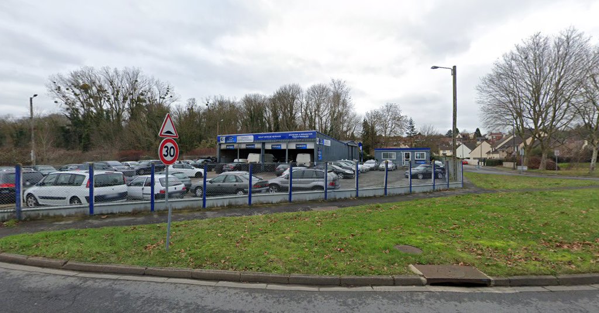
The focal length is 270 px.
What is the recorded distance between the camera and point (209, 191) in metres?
11.2

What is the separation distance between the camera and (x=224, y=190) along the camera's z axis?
11492 mm

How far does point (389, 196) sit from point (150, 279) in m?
11.9

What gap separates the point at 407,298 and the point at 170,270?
3.99m

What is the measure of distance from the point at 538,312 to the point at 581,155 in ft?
201

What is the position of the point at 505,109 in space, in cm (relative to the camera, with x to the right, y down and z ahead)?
(2934, -666, 3844)

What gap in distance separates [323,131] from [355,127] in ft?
32.6

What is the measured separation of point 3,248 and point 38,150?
40.7 meters

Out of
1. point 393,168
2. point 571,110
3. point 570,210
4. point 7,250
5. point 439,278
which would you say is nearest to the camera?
point 439,278

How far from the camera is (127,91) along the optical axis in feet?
179

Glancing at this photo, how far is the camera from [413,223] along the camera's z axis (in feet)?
25.4

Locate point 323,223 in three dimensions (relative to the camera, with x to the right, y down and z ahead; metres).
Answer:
(0.69, 1.92, 7.71)

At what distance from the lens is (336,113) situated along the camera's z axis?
6488 cm

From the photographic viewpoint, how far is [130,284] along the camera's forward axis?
14.7 feet

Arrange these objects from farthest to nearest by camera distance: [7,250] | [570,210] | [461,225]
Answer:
[570,210]
[461,225]
[7,250]

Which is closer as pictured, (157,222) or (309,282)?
(309,282)

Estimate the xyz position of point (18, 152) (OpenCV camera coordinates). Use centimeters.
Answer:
(-3645, -46, 3503)

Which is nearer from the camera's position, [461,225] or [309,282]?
[309,282]

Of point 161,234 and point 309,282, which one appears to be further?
point 161,234

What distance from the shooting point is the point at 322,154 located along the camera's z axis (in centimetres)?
3675

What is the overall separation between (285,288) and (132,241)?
4055 mm

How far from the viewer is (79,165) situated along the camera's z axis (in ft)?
59.9

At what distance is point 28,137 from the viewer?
4175cm
